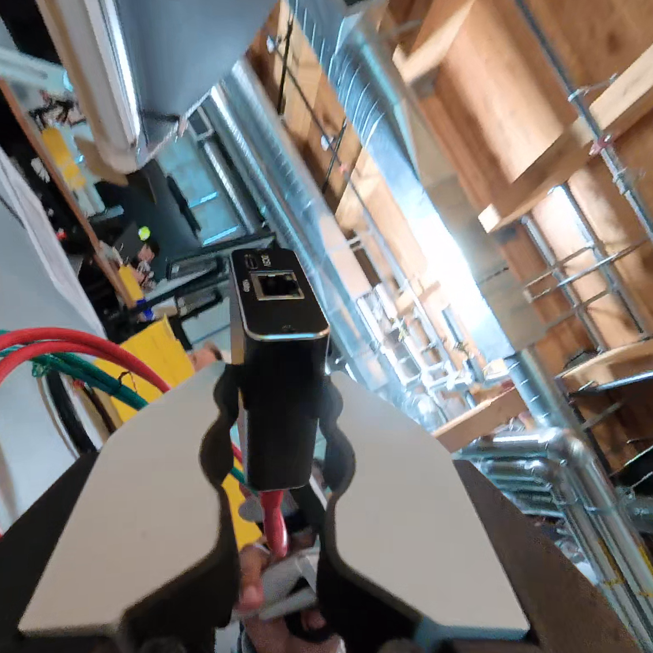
**How much distance separates the camera from pixel (192, 455) in metres? Reply in plain English.**
0.09 metres, roughly.

**How much distance separates the camera from pixel (3, 215) in metres? Reply in plain English.**
0.50 metres, roughly.

**How much distance separates the camera from pixel (266, 25) in metres? Reply in plain English.**
5.55 metres, roughly.

